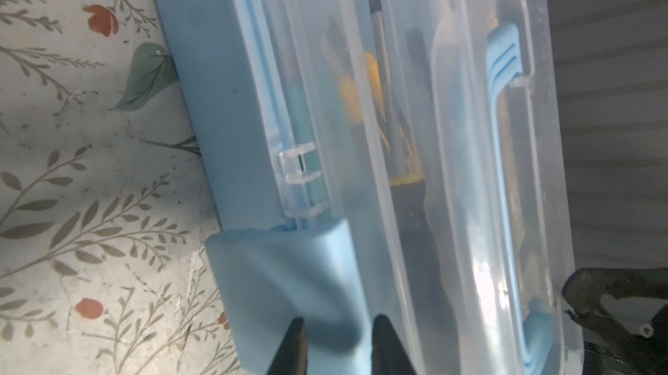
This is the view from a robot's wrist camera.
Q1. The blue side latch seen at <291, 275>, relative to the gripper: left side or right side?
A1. left

